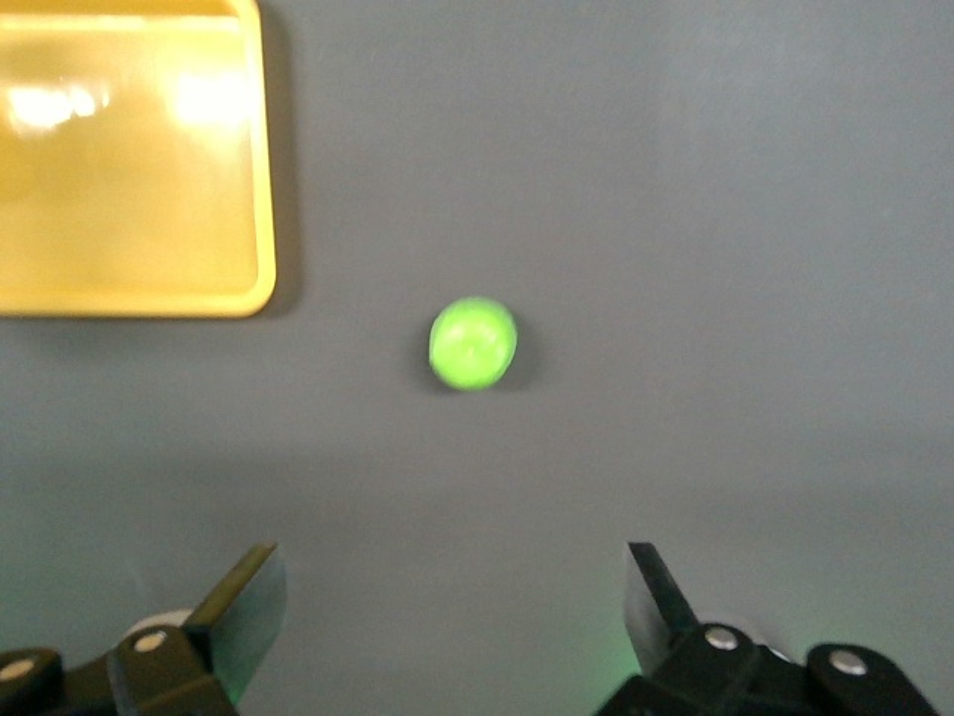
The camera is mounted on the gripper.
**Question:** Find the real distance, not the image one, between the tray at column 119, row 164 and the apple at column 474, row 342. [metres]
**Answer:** 0.347 m

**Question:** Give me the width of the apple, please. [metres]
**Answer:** 0.072 m

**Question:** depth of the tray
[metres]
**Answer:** 0.495 m

